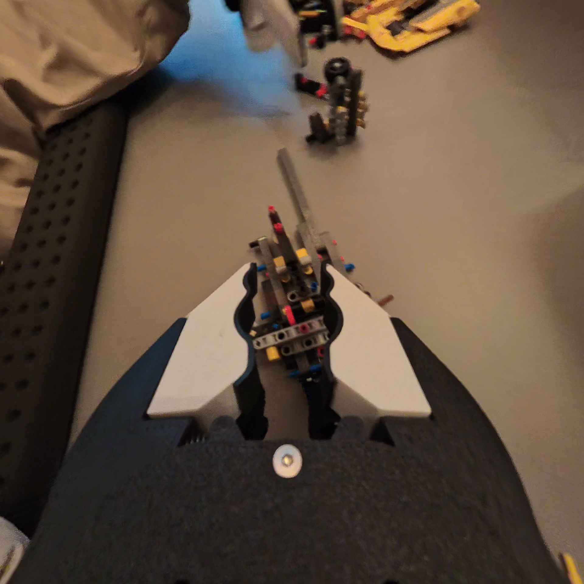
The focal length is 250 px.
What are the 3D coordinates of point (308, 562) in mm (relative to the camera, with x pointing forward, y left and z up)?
(38, -3, -42)

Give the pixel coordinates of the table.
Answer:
(474, 221)

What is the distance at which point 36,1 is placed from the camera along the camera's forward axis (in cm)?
22.8

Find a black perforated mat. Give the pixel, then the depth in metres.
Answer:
(53,252), 0.230 metres

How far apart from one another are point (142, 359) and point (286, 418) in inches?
4.97

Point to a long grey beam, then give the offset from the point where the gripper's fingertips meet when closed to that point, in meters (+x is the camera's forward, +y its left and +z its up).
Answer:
(293, 186), offset (0.072, -0.003, 0.081)

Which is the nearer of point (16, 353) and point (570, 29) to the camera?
point (16, 353)

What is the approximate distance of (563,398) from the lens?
0.495 feet

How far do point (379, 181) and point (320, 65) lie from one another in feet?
0.557

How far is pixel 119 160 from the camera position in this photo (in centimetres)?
28.4

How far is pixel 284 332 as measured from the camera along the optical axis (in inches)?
6.46

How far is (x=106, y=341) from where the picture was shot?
0.217m

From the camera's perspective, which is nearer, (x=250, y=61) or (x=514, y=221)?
(x=514, y=221)

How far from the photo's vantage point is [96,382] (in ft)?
0.676

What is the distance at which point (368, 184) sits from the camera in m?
0.219

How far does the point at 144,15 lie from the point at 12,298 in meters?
0.304

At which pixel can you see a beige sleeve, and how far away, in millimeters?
(79, 47), 247 millimeters

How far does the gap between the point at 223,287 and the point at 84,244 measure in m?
0.211

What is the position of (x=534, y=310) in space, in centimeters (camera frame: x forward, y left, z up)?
(16.8, -16.6, -1.2)

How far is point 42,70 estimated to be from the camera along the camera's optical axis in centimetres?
24.8

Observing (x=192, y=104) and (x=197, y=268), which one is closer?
(x=197, y=268)
